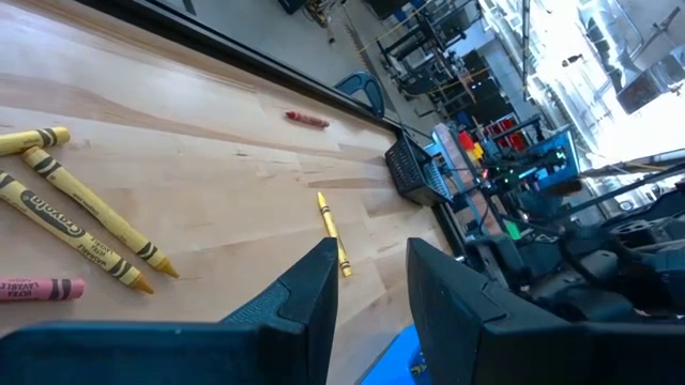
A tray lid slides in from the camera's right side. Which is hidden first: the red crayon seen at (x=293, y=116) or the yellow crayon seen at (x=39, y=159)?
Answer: the red crayon
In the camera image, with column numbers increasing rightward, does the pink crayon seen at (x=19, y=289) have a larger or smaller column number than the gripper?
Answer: smaller
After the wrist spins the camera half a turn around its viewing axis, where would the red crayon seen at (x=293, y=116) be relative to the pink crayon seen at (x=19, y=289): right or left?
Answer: left
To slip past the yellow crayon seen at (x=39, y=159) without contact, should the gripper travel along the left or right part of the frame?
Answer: right
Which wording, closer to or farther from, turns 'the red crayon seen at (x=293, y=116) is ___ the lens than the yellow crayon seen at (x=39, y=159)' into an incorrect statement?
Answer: closer to
